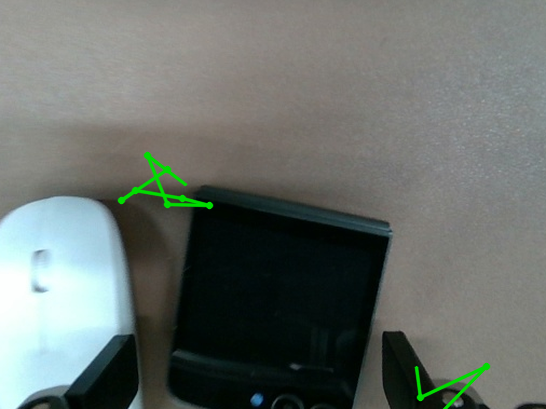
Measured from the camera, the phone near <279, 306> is 149 mm away.
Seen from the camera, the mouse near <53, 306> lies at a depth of 154 mm.
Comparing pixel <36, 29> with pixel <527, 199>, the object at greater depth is pixel <36, 29>.
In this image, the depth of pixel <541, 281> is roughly 149 mm.
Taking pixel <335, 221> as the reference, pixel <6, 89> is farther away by 34 mm.
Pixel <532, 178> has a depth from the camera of 147 mm.
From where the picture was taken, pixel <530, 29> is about 142 mm away.
